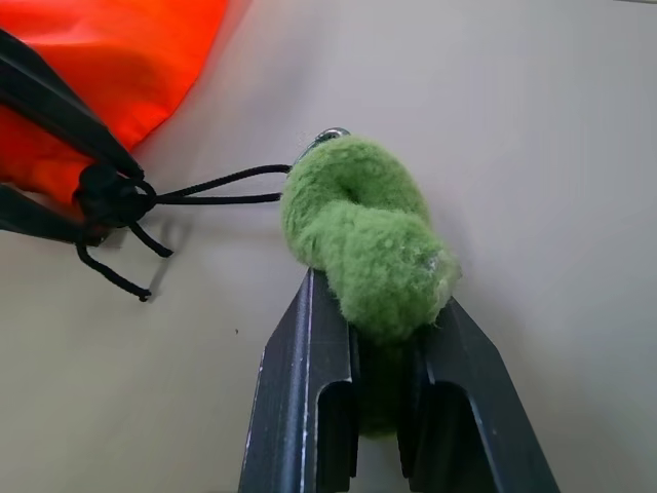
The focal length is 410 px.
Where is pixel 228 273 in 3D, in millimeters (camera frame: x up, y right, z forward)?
(-8, -27, 117)

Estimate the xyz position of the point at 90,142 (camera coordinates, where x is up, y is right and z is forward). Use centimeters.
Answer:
(3.2, -7.1, 12.3)

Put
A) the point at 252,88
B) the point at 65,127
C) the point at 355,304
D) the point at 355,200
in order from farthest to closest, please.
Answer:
the point at 252,88, the point at 65,127, the point at 355,200, the point at 355,304

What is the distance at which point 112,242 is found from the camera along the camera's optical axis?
13.0cm

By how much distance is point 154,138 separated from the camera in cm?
15.7

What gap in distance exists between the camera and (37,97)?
0.114 metres

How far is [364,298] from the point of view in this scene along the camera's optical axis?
0.064 metres

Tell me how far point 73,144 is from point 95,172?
0.011 meters

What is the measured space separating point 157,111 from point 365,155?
10.8 cm

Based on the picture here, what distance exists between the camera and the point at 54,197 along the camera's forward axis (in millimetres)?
126

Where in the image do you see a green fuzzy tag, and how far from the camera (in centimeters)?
(370, 248), 6.6 centimeters

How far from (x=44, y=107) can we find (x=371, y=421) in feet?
0.401

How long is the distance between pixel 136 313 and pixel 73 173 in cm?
4.9

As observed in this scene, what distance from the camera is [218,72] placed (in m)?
0.177

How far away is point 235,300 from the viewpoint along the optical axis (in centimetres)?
11.1

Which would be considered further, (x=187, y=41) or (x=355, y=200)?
(x=187, y=41)

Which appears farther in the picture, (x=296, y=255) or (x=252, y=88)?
(x=252, y=88)

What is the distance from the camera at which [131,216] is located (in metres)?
0.128
